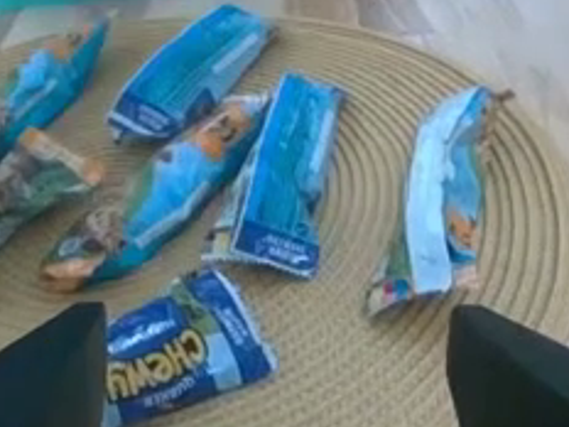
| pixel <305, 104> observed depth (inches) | 13.5 |
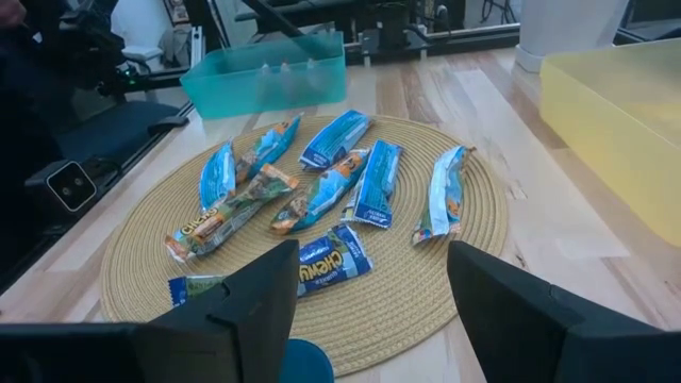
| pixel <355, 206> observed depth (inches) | 11.0 |
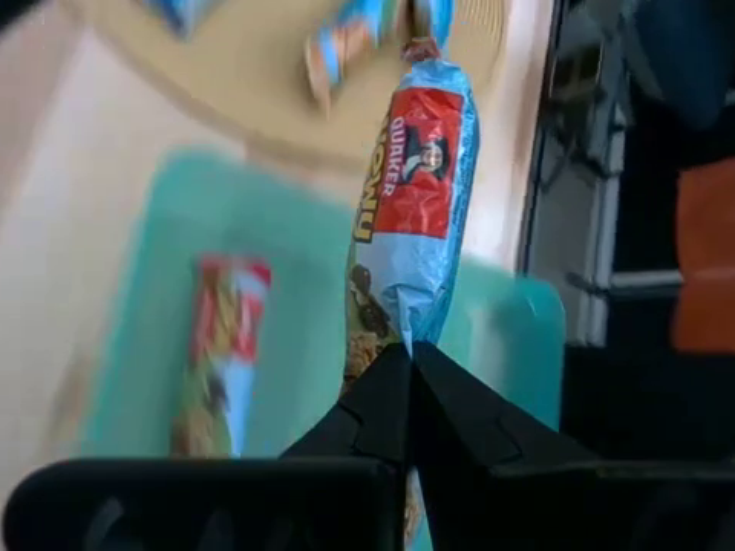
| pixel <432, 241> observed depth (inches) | 4.5 |
